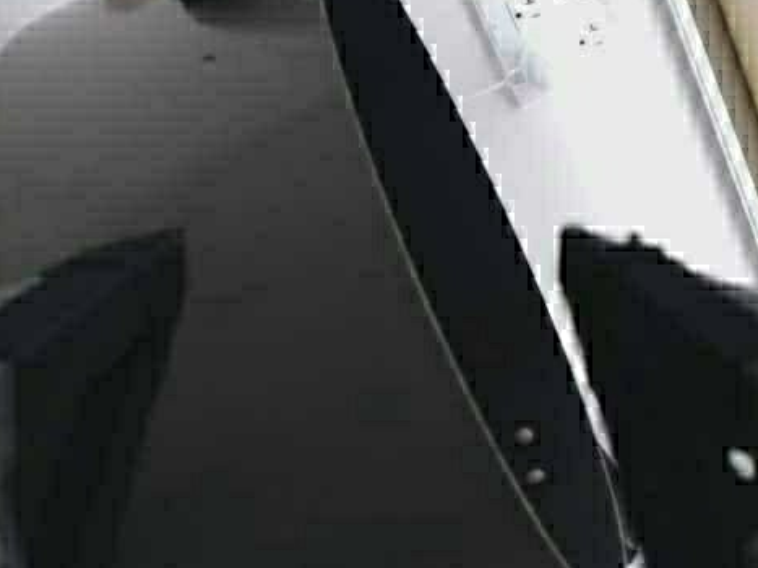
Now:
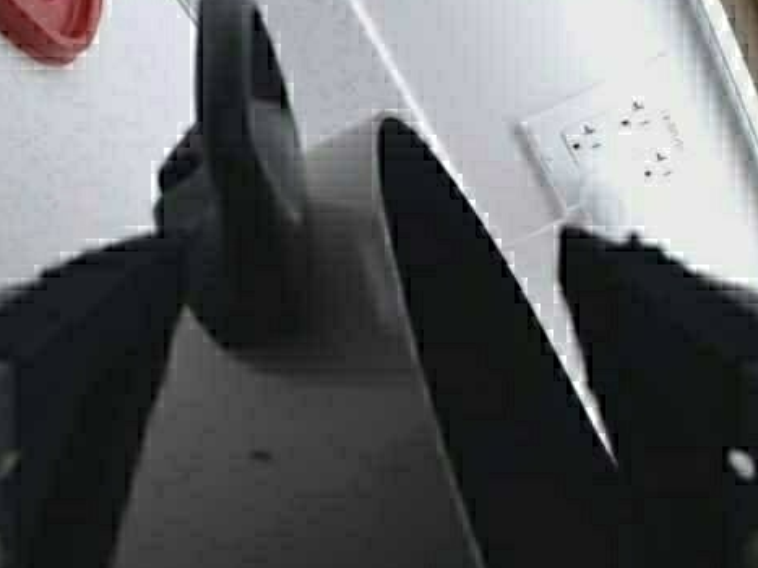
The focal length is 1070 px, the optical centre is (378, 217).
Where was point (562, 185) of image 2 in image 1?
[507, 55]
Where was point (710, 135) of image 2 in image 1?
[638, 9]
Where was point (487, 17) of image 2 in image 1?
out of view
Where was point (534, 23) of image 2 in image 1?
out of view
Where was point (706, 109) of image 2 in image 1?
out of view
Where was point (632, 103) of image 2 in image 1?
out of view
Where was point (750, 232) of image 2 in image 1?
[674, 102]
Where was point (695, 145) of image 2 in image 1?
[625, 18]
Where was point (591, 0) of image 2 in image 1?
out of view
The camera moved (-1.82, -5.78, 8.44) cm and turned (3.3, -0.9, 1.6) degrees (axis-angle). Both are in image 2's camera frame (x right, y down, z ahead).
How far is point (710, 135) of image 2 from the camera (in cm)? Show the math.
In image 1: (638, 9)
Lens distortion: small
Without the rotation = (638, 9) rotated by (-3.3, 0.9, -1.6) degrees = (648, 64)
Shift in y = 64 − 135 = -71 px
Pixels from centre = 64 − 217 = -153 px
Depth = (focal length × move down − pixels from centre × move ahead) ÷ shift = (1070 × (-5.78) − (-153) × 8.44) ÷ (-71) = (-6184.6 − (-1291.32)) ÷ (-71) = -4893.28 ÷ (-71) = 68.9 cm
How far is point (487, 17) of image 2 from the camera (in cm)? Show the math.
In image 1: out of view, so can't triangulate
Estimated depth ≈ 64.6 cm
